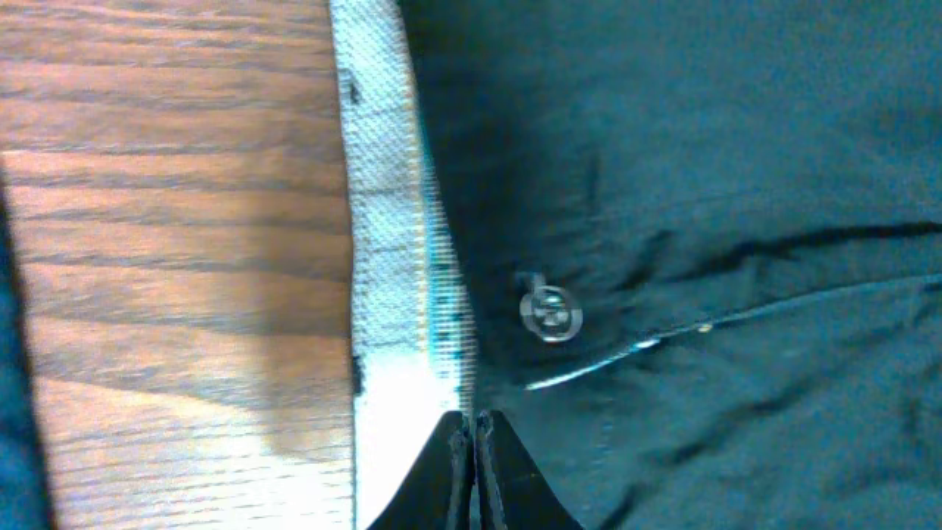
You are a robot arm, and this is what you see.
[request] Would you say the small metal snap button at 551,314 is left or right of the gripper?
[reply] Right
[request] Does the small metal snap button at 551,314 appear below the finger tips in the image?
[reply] Nope
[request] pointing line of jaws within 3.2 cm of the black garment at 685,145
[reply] Nope
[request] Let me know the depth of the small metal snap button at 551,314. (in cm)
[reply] 13.2 cm
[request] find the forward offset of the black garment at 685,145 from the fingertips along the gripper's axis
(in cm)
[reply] 7.5 cm
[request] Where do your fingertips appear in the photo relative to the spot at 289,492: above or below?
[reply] Above
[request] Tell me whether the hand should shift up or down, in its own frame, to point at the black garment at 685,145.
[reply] Up
